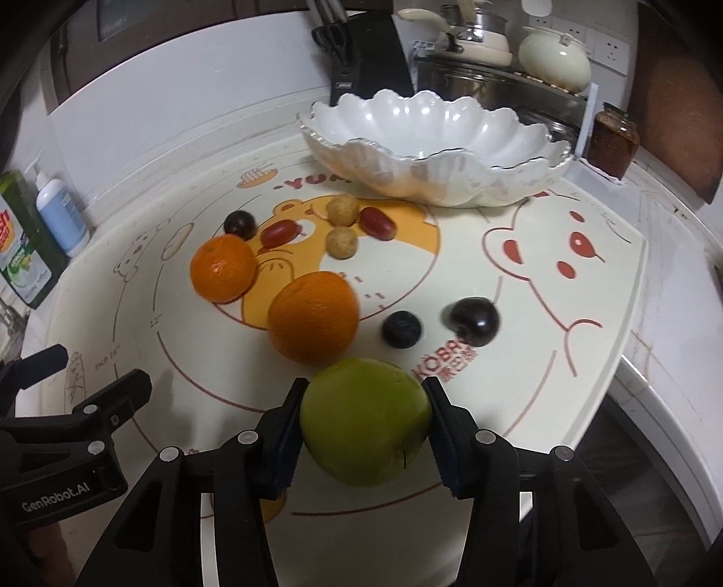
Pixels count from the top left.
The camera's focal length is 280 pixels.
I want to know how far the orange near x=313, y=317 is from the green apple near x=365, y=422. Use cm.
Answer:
5.6cm or so.
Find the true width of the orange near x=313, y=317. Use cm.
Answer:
I'd say 4.5cm.
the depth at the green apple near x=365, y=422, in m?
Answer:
It's roughly 0.079m from the lens.
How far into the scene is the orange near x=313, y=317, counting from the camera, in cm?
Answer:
The orange near x=313, y=317 sits about 12.0cm away.
